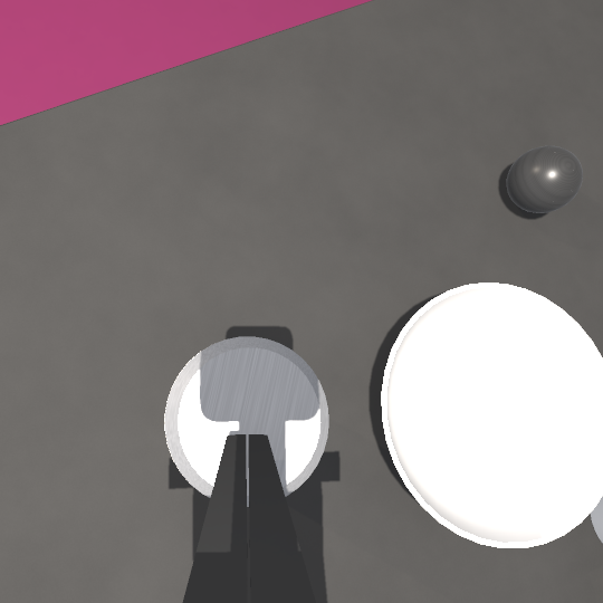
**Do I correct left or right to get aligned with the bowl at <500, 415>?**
Right.

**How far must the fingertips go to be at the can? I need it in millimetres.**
14 mm.

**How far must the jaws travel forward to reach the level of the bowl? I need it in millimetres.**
131 mm.

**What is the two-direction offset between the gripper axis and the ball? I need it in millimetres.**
184 mm right; 35 mm up.

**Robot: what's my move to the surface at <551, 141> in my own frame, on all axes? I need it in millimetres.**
220 mm right; 49 mm up; 255 mm forward.

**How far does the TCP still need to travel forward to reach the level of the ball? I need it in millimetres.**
192 mm.

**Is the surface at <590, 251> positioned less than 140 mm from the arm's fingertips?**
No.

